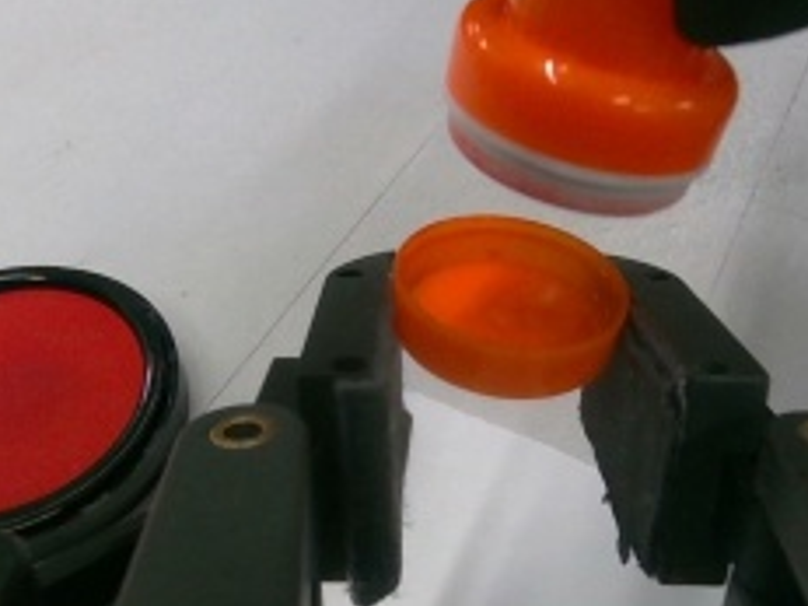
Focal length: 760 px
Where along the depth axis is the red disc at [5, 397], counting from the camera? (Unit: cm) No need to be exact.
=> 16 cm
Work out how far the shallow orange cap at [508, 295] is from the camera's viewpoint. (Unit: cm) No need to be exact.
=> 9 cm
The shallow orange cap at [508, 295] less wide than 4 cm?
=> Yep
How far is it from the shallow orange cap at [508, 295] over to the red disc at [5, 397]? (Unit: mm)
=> 122 mm
